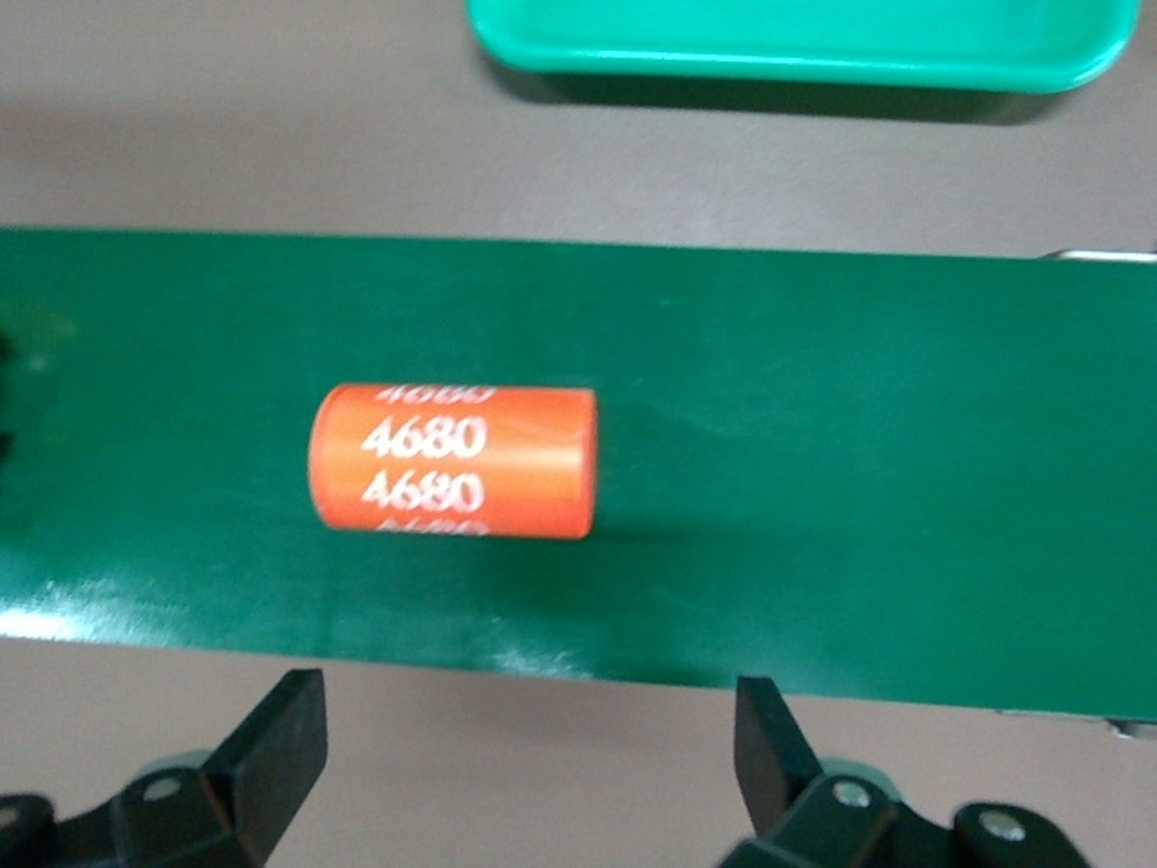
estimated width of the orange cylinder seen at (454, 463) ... 0.8 inches
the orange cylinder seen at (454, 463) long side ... 1.6 inches
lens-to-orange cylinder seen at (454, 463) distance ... 3.8 inches
